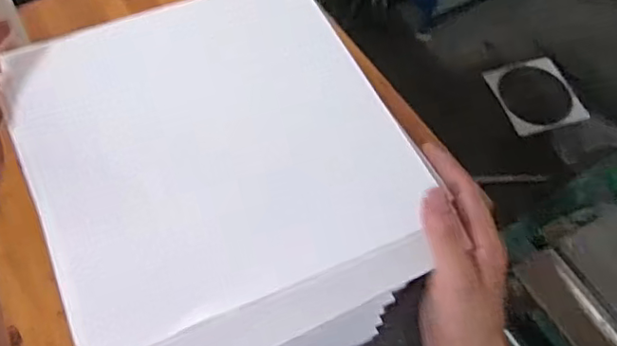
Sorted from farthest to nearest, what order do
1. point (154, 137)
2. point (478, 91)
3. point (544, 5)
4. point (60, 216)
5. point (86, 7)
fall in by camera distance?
point (544, 5) > point (478, 91) > point (86, 7) > point (154, 137) > point (60, 216)

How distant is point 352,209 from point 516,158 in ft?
5.13

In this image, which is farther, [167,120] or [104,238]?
[167,120]

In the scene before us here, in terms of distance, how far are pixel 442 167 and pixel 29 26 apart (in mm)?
835

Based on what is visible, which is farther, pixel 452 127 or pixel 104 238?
pixel 452 127

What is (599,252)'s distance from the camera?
73.3cm

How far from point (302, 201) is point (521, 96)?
1.61 meters

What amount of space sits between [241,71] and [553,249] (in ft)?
1.49

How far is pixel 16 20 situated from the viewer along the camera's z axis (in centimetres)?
87.6

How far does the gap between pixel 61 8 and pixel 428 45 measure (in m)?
1.26

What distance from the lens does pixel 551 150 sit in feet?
5.88

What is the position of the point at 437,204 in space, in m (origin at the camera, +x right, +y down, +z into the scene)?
(0.084, 0.021, 0.387)

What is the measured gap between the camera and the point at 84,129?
40.7cm

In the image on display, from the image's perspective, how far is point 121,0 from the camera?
1.04 meters

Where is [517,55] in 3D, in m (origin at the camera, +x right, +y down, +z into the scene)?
(0.679, -0.387, 1.941)

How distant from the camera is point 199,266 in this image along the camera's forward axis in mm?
402

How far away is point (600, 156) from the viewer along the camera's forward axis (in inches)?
67.45

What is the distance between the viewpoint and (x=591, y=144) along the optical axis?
1.76 metres

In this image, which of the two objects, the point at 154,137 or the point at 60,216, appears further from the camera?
the point at 154,137

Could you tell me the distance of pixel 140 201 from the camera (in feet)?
1.34

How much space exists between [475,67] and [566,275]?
132.6cm

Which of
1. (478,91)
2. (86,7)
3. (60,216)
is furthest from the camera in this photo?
(478,91)

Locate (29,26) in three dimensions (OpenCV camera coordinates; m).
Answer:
(-0.496, -0.262, 0.957)
